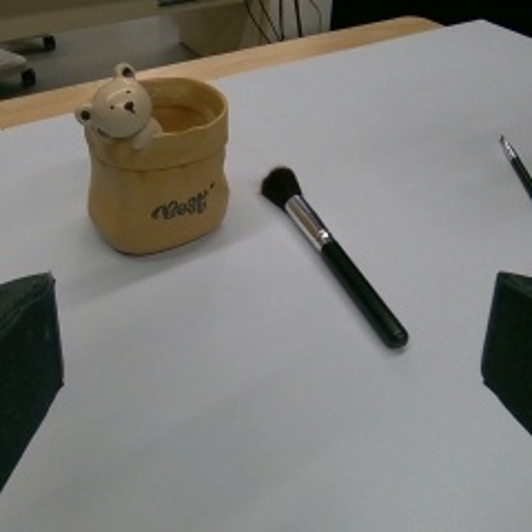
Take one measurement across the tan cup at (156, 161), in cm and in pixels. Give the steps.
True size ≈ 10.1 cm
Edges: (156, 78), (156, 251)
Apparent size = 251 − 78 = 173 px
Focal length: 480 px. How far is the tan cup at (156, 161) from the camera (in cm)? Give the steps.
Depth = focal length × true size / apparent size = 480 × 10.1 / 173 = 28.0 cm
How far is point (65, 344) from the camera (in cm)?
24.0
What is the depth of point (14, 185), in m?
0.334
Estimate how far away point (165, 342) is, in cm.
24.3
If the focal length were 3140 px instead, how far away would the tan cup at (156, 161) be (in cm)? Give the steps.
Depth = focal length × true size / apparent size = 3140 × 10.1 / 173 = 183.3 cm
